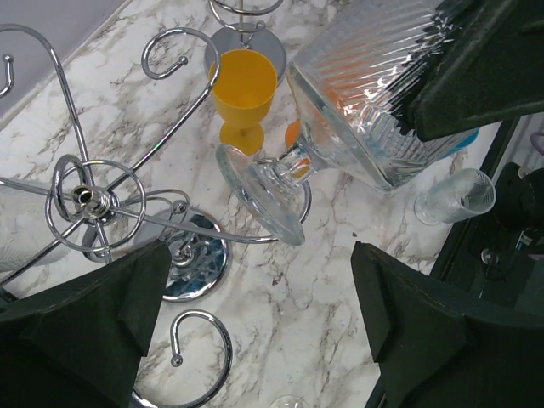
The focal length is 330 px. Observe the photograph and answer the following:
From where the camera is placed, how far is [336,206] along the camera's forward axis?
0.557 meters

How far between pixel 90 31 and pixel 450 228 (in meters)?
0.718

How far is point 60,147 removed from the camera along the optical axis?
20.79 inches

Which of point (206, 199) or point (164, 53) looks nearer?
point (206, 199)

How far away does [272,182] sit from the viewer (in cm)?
14.1

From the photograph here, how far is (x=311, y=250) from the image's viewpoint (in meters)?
0.534

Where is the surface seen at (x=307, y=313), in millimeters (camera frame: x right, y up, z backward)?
(50, -161, -510)

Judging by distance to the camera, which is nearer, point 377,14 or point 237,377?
point 377,14

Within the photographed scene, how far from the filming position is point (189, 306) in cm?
49.4

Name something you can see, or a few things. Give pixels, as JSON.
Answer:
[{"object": "chrome wine glass rack", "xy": [85, 200]}]

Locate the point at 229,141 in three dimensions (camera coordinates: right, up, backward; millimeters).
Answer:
(-75, 112, -559)

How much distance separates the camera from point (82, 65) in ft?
1.860

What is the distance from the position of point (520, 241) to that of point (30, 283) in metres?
0.790

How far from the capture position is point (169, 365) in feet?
1.546

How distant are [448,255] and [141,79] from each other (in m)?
0.605

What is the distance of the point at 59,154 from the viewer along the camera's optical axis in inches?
20.68

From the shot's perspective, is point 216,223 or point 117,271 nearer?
point 117,271

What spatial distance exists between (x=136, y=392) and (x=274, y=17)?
0.671 meters
